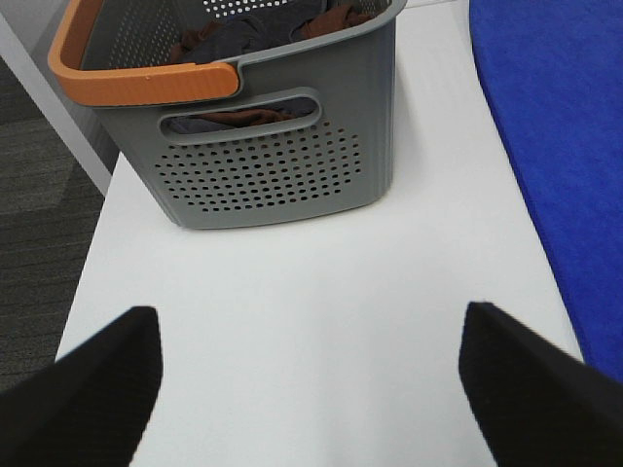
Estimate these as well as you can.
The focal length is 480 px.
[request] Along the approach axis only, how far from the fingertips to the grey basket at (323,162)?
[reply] Approx. 0.288 m.
